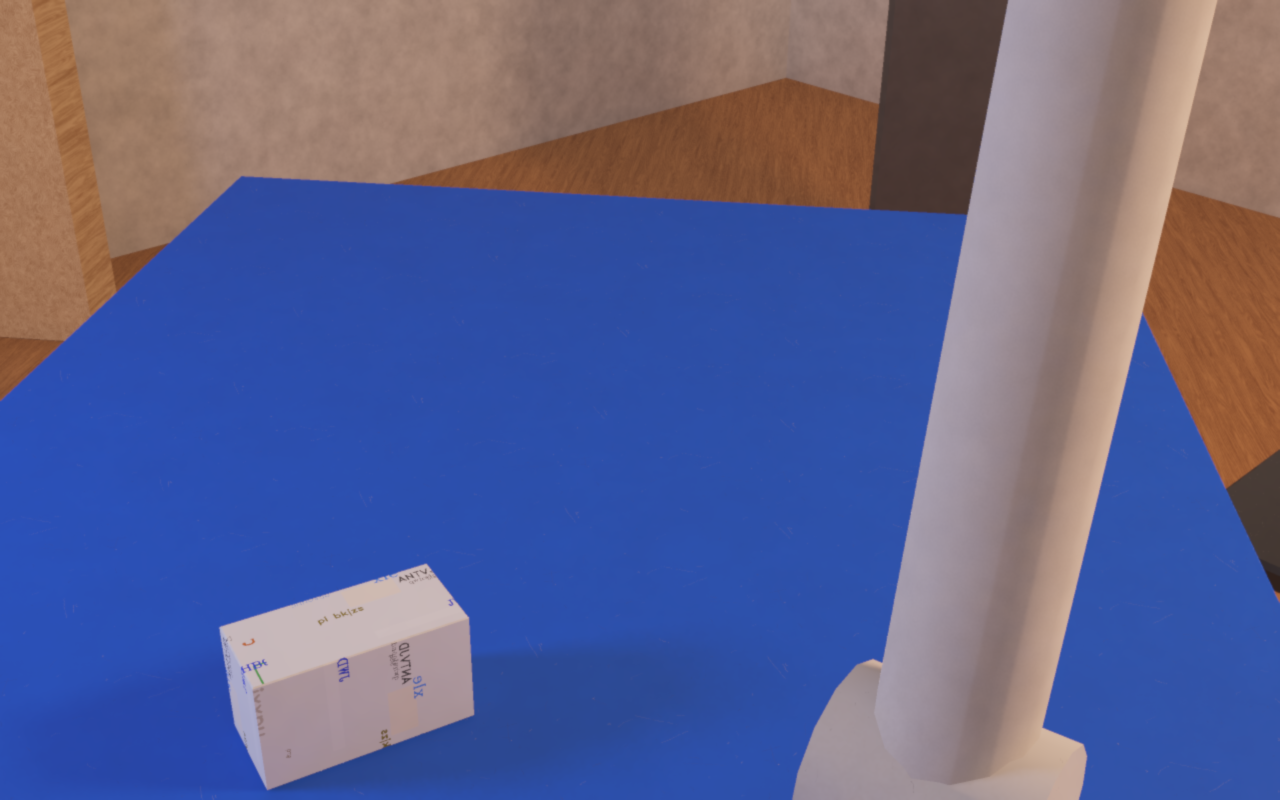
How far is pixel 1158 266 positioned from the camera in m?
3.377

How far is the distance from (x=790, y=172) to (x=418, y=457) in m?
2.891

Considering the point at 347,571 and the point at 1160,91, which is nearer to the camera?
the point at 1160,91

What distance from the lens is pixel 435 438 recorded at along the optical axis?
1210 mm

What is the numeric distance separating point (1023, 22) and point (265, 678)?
543 millimetres

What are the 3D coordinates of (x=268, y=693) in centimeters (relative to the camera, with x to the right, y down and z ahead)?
(-21.3, 16.8, 81.2)

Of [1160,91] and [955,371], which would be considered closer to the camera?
[1160,91]

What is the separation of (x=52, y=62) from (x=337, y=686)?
2.223 metres

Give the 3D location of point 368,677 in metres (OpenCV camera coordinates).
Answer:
(-0.162, 0.166, 0.845)

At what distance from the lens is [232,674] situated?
85.3 cm

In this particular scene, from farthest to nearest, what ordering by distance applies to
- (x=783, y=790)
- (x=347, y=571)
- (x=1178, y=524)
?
(x=1178, y=524), (x=347, y=571), (x=783, y=790)

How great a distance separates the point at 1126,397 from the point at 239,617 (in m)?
0.801

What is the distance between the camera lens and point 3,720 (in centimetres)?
89.2

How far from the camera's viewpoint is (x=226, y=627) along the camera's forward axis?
0.853m

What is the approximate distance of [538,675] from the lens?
3.078 feet

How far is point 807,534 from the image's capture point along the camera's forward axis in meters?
1.090

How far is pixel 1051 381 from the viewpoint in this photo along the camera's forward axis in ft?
1.896

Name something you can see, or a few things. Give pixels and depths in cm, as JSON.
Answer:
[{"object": "box", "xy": [348, 673], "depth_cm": 83.6}]
